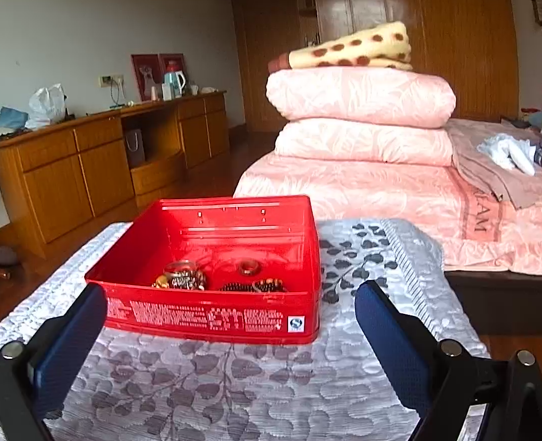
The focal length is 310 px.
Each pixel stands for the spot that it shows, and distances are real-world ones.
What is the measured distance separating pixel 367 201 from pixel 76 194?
1556 millimetres

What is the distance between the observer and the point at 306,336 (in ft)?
0.94

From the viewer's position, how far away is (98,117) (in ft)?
5.24

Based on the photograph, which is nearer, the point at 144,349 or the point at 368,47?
the point at 144,349

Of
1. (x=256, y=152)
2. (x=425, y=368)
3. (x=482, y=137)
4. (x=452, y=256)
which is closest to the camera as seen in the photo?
(x=425, y=368)

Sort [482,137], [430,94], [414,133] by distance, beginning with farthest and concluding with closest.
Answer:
[482,137]
[414,133]
[430,94]

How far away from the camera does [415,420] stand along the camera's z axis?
19.6cm

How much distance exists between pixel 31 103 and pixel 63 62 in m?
0.64

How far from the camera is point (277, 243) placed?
0.48 metres

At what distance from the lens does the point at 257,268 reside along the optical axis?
16.09 inches

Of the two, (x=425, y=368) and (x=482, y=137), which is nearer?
(x=425, y=368)

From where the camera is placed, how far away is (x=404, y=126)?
0.93m

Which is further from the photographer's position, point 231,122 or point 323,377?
point 231,122

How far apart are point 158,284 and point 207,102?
2625mm

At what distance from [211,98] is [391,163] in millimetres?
2227

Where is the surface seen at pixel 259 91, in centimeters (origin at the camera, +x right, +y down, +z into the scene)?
(-13.4, -178.4, 403.5)

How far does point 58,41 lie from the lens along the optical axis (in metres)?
1.56

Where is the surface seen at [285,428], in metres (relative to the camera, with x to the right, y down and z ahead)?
(0.017, 0.166, 0.208)

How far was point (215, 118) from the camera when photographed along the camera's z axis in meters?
2.84

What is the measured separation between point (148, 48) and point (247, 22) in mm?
1862

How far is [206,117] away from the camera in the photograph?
271.0cm

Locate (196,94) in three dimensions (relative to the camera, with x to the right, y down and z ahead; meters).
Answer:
(-0.639, -1.099, 2.496)

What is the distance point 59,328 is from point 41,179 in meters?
1.69
